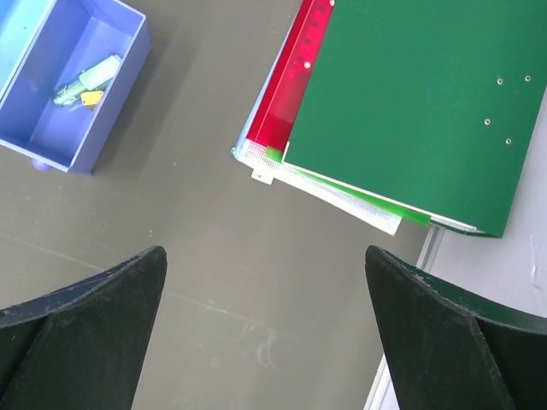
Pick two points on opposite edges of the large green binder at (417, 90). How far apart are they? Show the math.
Actual size ≈ 27.8 cm
Opposite edges: (316, 61), (533, 124)
Apparent size = √((533 − 316)² + (124 − 61)²) = 226 px
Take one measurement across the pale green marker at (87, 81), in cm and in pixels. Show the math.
Actual size ≈ 2.2 cm
Opposite edges: (82, 72), (93, 90)
Apparent size = √((93 − 82)² + (90 − 72)²) = 21 px
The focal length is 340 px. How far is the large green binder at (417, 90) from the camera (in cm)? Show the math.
Depth = focal length × actual size / apparent size = 340 × 27.8 / 226 = 41.8 cm
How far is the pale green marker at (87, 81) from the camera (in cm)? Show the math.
Depth = focal length × actual size / apparent size = 340 × 2.2 / 21 = 35.6 cm
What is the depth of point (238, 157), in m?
0.404
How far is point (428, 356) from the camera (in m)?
0.091
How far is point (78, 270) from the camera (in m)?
0.375
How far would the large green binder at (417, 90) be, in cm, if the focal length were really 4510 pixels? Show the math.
Depth = focal length × actual size / apparent size = 4510 × 27.8 / 226 = 554.8 cm
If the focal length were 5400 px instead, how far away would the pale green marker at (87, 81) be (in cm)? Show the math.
Depth = focal length × actual size / apparent size = 5400 × 2.2 / 21 = 565.7 cm
